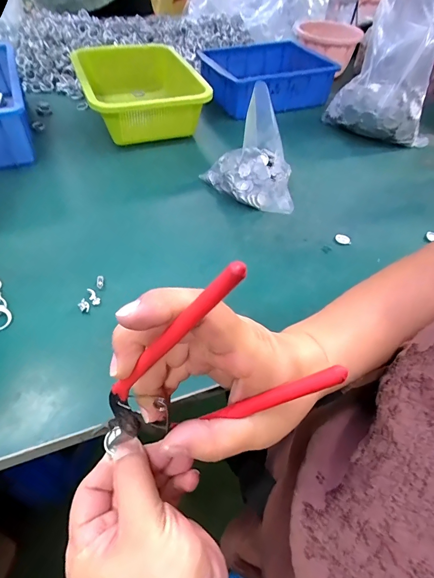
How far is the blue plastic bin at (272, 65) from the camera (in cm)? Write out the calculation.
Opposite edges: (206, 81), (339, 66)
True size ~ 26.5 cm
Size in the image = sqrt((339 - 206)**2 + (81 - 66)**2) = 134 px
Focal length ~ 350 px
Depth = focal length * true size / size in the image = 350 * 26.5 / 134 = 69.2 cm
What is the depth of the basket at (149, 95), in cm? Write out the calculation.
Opposite edges: (82, 91), (212, 91)
True size ~ 22.5 cm
Size in the image = 212 - 82 = 130 px
Depth = focal length * true size / size in the image = 350 * 22.5 / 130 = 60.6 cm
